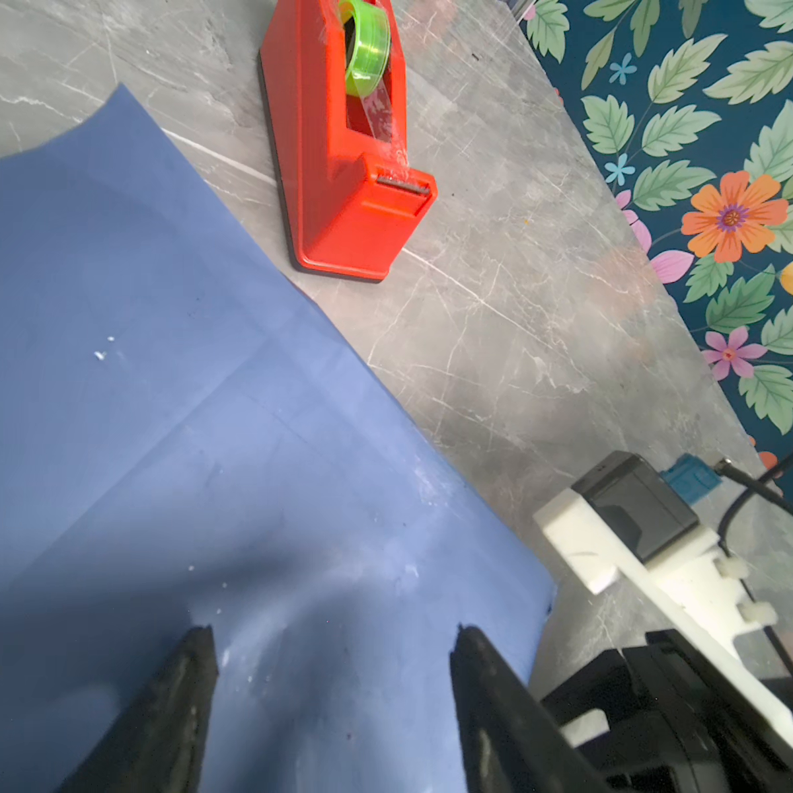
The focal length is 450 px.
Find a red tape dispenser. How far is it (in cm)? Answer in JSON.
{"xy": [334, 67], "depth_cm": 22.1}
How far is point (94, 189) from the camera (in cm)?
14.4
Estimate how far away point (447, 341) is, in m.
0.291
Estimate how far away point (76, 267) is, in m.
0.122
